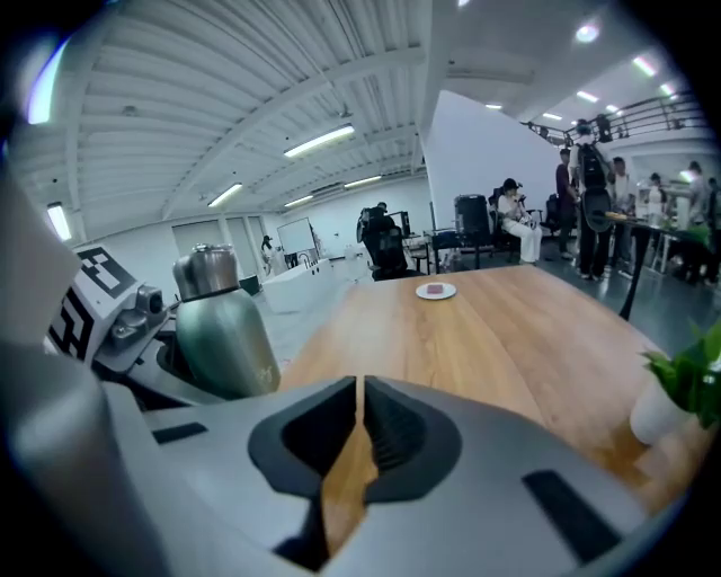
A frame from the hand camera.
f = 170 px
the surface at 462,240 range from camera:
61.2 inches
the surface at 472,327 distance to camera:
15.5 inches
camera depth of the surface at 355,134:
102.4 inches
